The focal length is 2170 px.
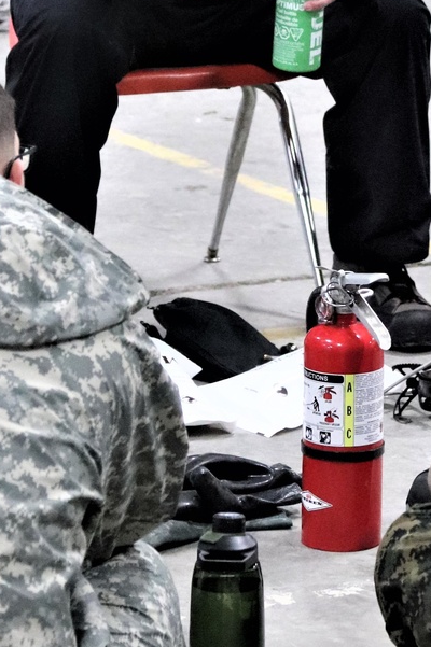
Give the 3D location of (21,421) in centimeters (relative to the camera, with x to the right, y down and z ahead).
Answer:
(-21, 11, 238)

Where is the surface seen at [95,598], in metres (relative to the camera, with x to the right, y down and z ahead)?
(-0.14, 0.32, 2.57)

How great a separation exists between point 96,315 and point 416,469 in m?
1.57

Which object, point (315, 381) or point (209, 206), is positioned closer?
point (315, 381)

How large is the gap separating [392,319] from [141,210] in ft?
4.00

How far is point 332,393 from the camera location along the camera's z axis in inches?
137

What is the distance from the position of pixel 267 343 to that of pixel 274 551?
898 mm

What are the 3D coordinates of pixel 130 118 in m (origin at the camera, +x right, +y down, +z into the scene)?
(-0.26, -0.63, 6.63)

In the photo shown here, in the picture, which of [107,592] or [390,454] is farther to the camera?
[390,454]

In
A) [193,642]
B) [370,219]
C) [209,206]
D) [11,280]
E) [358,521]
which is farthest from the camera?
[209,206]

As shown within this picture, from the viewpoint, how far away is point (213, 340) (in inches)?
170

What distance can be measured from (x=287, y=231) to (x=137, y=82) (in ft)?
3.19

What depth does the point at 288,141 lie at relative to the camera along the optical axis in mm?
4711

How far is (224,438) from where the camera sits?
405 centimetres

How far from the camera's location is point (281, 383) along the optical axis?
4176 millimetres

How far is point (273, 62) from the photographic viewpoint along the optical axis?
15.1 ft

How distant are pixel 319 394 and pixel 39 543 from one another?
3.81ft

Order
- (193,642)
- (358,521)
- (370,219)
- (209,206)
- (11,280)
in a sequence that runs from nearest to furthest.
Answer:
(11,280)
(193,642)
(358,521)
(370,219)
(209,206)

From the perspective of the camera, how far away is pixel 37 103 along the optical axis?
14.6ft

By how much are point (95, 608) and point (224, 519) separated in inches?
16.7

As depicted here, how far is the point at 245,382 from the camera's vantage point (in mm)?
4187

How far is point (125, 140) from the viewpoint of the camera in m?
6.35

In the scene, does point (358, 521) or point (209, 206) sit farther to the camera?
point (209, 206)
